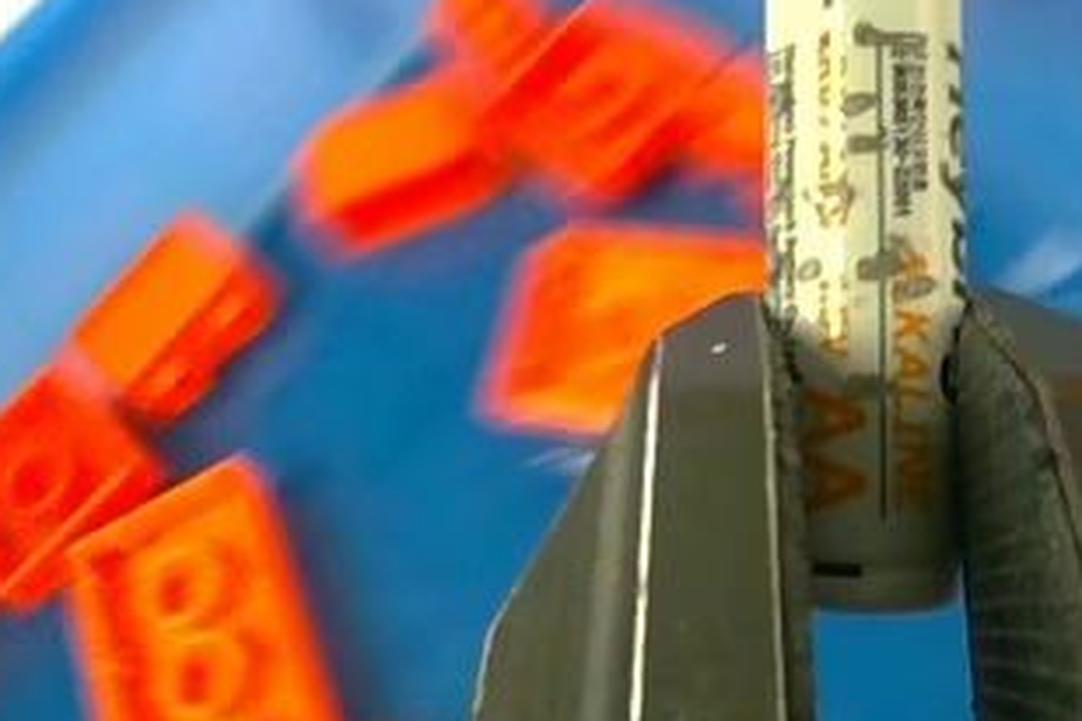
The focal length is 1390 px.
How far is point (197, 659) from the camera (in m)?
0.20
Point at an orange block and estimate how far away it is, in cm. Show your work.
Position in the image: (201, 652)
Opposite edges: (96, 720), (323, 661)
Size in the image = sqrt((323 - 96)**2 + (720 - 661)**2) = 235 px
Physical size ~ 3.4 cm
Distance = focal length * physical size / size in the image = 1390 * 3.4 / 235 = 20.1 cm
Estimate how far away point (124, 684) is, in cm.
20.4
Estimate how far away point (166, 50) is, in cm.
24.7
